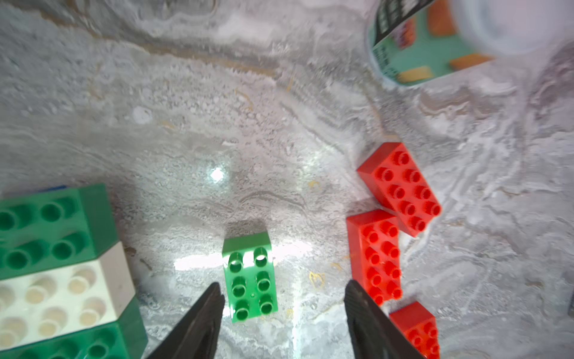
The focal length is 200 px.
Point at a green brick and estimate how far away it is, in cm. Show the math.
Pixel: (248, 256)
Edges: (225, 281), (274, 273)
Size in the image = √((274 − 225)² + (281 − 273)²) = 50 px
Real size ≈ 3.1 cm
Distance = focal length × real size ÷ size in the image = 200 × 3.1 ÷ 50 = 12.4 cm
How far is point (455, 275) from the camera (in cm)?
19.7
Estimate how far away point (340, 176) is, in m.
0.157
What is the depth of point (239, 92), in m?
0.133
